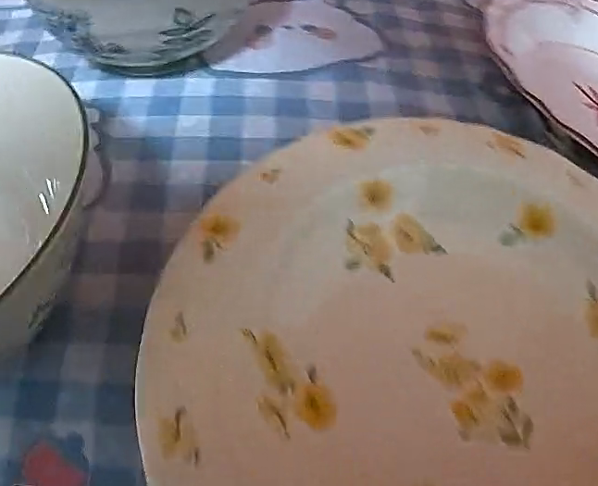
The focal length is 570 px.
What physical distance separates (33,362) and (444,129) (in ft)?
0.57

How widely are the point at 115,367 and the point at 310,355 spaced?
0.216 ft

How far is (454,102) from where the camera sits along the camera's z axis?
27.9 cm

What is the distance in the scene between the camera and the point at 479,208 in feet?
0.69

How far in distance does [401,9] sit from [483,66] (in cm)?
6.4

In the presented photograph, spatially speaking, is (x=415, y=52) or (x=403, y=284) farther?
(x=415, y=52)

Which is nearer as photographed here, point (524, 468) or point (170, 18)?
point (524, 468)

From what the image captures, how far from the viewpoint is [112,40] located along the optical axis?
0.718 ft

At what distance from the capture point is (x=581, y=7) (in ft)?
1.03

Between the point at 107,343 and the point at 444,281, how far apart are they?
12.1 centimetres

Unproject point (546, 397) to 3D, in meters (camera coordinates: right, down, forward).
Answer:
(0.087, 0.051, 0.180)

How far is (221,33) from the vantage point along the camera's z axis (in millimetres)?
248

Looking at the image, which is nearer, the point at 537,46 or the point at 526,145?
the point at 526,145

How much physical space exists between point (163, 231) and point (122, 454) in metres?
0.09

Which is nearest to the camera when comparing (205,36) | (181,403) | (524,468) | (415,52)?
(181,403)

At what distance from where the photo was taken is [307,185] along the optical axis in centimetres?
19.2

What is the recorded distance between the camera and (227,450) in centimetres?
13.8

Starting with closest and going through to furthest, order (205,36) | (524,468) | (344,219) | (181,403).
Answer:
(181,403) < (524,468) < (344,219) < (205,36)

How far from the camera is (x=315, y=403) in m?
0.17

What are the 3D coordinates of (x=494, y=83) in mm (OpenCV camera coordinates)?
(108, -91, 295)

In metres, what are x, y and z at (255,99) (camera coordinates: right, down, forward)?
(-0.020, -0.069, 0.265)

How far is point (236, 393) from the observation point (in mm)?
149

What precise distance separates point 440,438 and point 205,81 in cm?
19.6
